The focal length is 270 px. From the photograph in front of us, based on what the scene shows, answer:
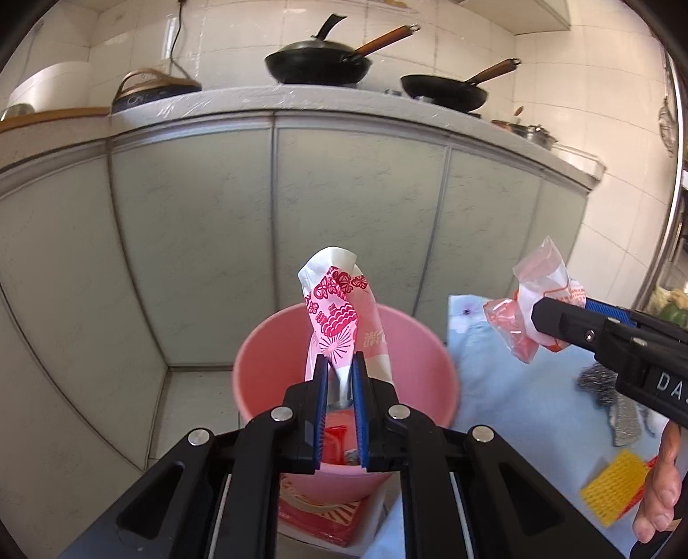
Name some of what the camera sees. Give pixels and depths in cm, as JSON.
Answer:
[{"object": "pink bucket", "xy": [272, 348], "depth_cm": 30.1}]

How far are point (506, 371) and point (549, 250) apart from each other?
21.3cm

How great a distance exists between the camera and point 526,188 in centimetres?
64.7

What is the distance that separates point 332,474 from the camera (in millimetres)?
157

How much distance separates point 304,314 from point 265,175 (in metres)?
0.33

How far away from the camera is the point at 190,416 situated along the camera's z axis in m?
0.61

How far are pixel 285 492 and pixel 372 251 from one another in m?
0.54

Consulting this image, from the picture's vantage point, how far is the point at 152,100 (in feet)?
1.40

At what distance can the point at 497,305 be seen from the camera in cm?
14.9

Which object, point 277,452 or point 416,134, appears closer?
point 277,452

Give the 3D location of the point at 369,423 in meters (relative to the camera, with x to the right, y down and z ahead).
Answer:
(0.008, 0.043, 0.074)

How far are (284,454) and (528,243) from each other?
3.158 feet

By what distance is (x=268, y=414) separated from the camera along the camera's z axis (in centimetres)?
7.5

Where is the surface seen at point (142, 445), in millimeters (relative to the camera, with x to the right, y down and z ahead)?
(-497, 401, 433)

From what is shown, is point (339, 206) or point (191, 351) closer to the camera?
point (339, 206)

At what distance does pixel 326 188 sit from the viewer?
54.9cm

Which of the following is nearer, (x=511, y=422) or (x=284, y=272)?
(x=511, y=422)

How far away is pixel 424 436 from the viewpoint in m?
0.07
